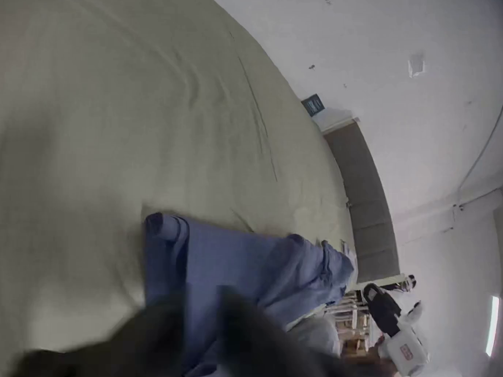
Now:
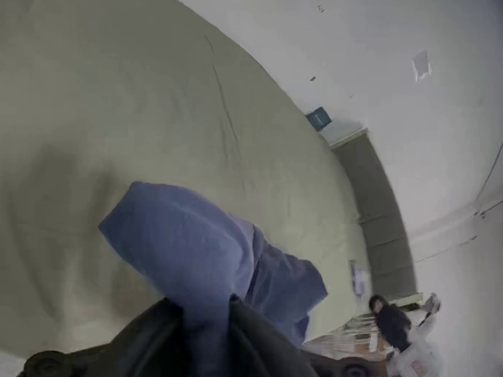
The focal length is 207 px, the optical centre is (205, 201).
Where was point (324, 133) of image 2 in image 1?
[316, 119]
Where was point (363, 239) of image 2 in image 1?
[350, 222]
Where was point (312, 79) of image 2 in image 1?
[311, 67]
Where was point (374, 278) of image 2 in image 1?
[359, 258]
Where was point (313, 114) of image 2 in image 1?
[307, 100]
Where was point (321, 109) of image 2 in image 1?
[316, 96]
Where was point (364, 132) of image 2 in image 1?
[354, 120]
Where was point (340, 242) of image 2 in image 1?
[335, 224]
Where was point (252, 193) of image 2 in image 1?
[280, 176]
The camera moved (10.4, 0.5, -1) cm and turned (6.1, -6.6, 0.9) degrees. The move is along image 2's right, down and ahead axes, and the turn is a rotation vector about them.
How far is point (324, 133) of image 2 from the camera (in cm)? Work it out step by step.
Match in image 1: (316, 119)
Lens distortion: too large to triangulate
Depth by eye ≈ 131.7 cm
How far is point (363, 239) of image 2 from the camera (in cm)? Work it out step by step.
Match in image 1: (350, 222)
Lens distortion: too large to triangulate
Depth by eye ≈ 94.9 cm
